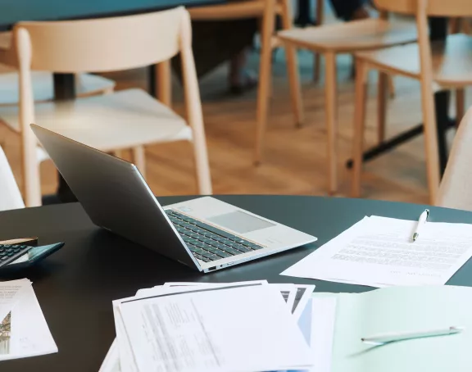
What is the depth value of the laptop keyboard near (209, 238)?
2.0 meters
From where this photo was taken, how far away is the silver pen near (410, 335)?
1.7 meters
Seen from the camera, which is farther off, the chair backrest near (100, 43) or the laptop near (171, 223)?
the chair backrest
Distance from the chair backrest near (100, 43) to the laptop near (171, 223)?
1.2 meters
the camera and the surface at (320, 269) more than 1 meter apart? (Y/N)
Y
